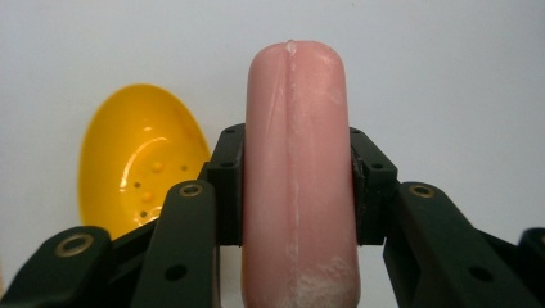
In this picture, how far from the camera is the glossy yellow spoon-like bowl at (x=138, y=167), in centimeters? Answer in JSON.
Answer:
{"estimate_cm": 18.3}
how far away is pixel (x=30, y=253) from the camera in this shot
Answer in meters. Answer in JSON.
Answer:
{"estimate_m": 0.180}
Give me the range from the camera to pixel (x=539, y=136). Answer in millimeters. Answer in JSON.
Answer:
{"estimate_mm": 263}
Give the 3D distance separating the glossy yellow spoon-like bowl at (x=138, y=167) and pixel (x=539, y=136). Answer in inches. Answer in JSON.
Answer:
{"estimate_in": 13.8}
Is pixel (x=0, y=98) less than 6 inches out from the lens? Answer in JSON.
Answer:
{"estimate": false}
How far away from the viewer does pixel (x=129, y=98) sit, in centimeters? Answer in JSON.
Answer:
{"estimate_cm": 17.5}
